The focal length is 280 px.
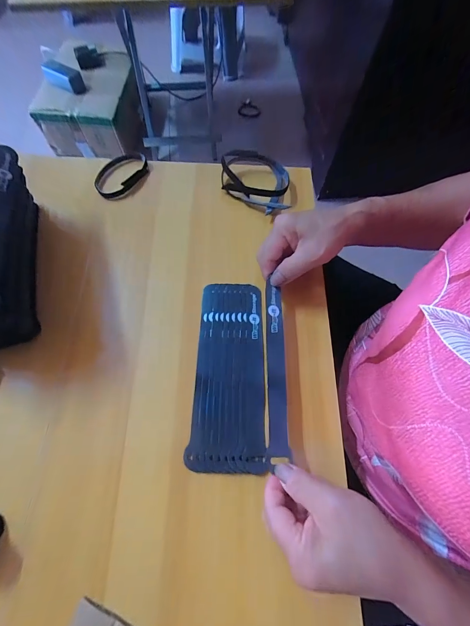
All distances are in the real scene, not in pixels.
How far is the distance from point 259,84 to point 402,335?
1678 mm

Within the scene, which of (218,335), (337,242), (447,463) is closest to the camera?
(447,463)

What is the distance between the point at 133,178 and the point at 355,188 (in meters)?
0.875

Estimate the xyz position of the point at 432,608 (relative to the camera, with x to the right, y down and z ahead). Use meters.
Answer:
(0.127, 0.190, 0.183)

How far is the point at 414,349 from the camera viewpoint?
0.213m

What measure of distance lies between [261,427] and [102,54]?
141.7cm

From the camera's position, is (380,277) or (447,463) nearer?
(447,463)

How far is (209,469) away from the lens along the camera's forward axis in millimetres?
271

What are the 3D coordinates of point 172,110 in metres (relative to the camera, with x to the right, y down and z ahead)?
(-0.258, -0.837, 1.172)

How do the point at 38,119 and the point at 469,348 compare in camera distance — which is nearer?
the point at 469,348

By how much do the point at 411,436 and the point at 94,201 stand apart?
449 millimetres

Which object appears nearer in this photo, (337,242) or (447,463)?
(447,463)

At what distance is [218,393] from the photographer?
1.012 feet

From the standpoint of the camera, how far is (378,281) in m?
0.470

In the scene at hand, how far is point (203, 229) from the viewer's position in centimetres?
45.9

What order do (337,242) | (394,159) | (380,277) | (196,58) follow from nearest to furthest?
1. (337,242)
2. (380,277)
3. (394,159)
4. (196,58)

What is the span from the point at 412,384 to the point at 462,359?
0.036 meters

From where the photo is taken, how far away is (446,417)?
0.187 meters

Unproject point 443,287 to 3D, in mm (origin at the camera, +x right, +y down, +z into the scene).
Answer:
(154, -19, 209)

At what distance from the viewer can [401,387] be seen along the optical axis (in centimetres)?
21.5

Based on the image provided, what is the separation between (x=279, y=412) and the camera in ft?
0.997

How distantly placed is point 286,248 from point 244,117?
122.4 centimetres

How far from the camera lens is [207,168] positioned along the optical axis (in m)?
0.428
